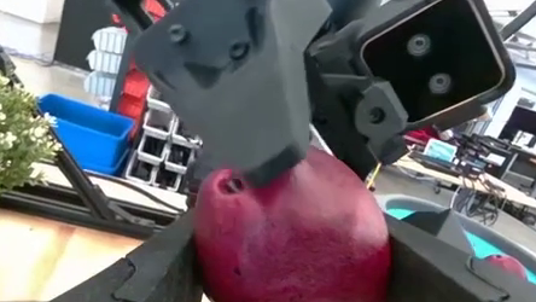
fingertip distance (the dark red ball seen at 296,244): 3.0 cm
